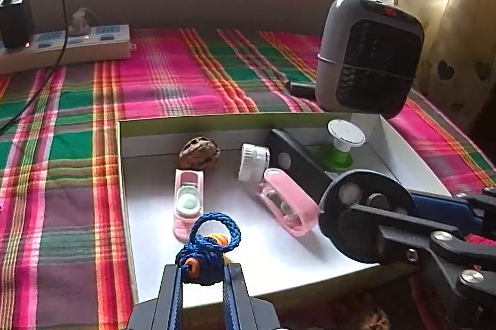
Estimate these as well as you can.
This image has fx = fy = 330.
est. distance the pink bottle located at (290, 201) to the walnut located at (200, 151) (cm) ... 6.9
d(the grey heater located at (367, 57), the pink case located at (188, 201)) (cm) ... 23.7
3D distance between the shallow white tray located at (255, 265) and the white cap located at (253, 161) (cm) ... 7.3
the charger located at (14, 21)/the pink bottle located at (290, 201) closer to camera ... pink bottle
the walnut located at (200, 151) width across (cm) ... 3.0
